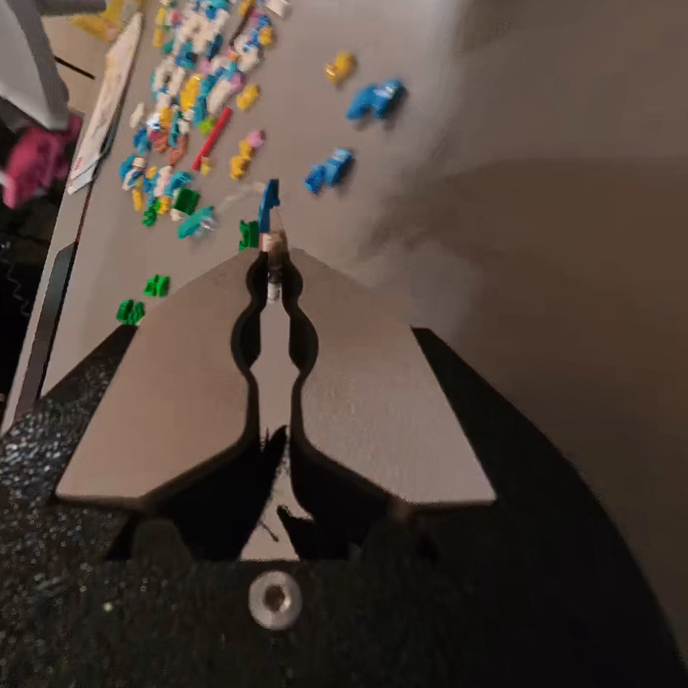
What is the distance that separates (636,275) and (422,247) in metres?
0.058

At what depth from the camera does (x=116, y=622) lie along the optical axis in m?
0.048

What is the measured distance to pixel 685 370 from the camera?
0.105 m

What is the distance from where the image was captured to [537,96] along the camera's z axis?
0.134 metres

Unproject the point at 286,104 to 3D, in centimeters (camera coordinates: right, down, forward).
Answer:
(-3.2, -12.9, 22.5)

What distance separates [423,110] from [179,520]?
0.155m

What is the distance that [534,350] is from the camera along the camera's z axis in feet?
0.410

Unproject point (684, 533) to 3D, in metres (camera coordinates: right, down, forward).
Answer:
(0.062, 0.034, 0.103)

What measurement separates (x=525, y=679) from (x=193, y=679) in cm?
3.2

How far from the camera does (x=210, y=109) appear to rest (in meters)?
0.281

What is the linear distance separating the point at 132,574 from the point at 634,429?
0.334ft

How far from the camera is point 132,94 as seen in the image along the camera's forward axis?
1.470ft

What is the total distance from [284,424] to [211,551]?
2.46 inches

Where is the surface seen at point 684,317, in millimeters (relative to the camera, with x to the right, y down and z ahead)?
(68, -7, 106)

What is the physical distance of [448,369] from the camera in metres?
0.091

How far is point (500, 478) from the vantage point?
7.4 centimetres

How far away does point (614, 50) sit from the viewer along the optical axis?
12.2cm

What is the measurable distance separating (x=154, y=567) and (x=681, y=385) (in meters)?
0.104
